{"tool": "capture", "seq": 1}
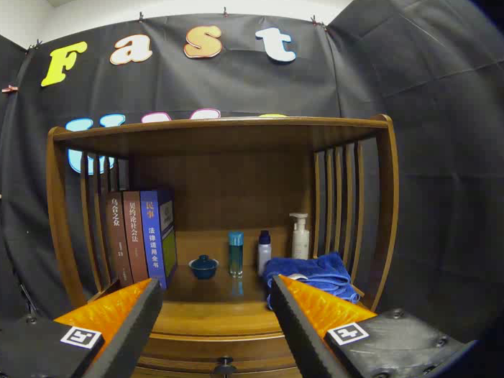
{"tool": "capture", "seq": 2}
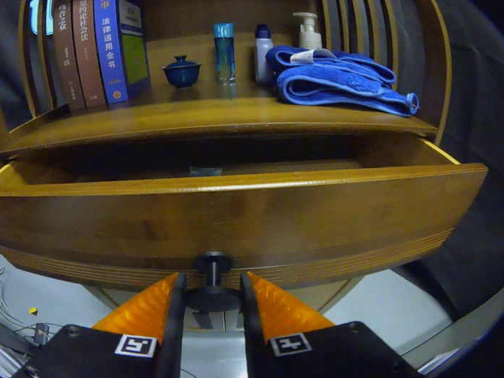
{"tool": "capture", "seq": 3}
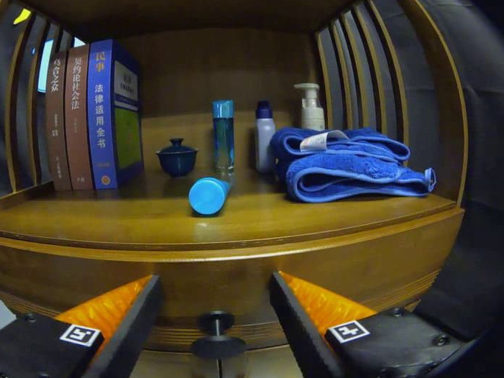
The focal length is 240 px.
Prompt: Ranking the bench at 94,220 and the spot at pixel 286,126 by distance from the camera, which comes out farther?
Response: the spot at pixel 286,126

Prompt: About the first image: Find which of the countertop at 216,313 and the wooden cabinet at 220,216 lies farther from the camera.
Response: the wooden cabinet

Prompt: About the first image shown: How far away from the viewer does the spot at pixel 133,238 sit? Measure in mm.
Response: 470 mm

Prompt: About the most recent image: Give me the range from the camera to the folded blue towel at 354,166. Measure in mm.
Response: 215 mm

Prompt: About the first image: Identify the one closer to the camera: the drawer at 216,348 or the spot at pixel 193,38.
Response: the drawer at 216,348

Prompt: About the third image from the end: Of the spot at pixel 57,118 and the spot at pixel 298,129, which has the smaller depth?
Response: the spot at pixel 298,129

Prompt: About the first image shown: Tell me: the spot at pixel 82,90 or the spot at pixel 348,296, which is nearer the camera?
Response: the spot at pixel 348,296

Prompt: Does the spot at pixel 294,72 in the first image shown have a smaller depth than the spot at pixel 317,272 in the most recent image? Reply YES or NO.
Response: NO

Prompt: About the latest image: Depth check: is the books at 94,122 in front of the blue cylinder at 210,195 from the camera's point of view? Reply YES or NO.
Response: NO

